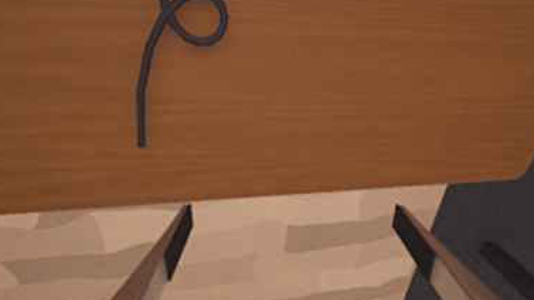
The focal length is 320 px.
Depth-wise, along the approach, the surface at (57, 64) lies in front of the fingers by 8.3 centimetres.
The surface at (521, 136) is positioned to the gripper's right.
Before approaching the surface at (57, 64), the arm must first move 13.6 centimetres to the left and 5.5 centimetres up.
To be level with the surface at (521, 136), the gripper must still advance 17.4 centimetres.
